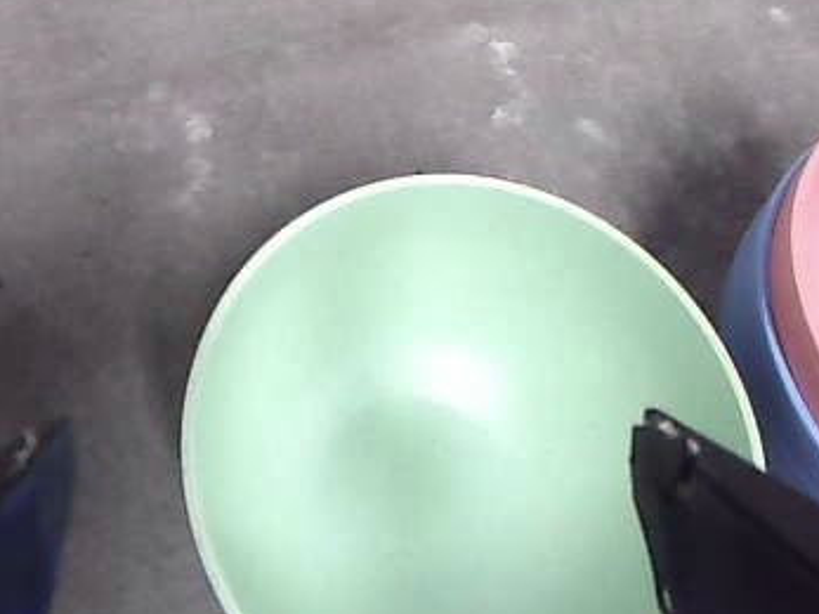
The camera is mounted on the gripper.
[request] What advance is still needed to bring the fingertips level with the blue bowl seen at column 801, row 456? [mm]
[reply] 138 millimeters
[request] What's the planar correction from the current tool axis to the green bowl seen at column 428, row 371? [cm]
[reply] right by 2 centimeters, then down by 9 centimeters
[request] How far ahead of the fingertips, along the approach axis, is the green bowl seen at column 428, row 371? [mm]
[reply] 187 millimeters
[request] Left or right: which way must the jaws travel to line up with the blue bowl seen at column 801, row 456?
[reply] right
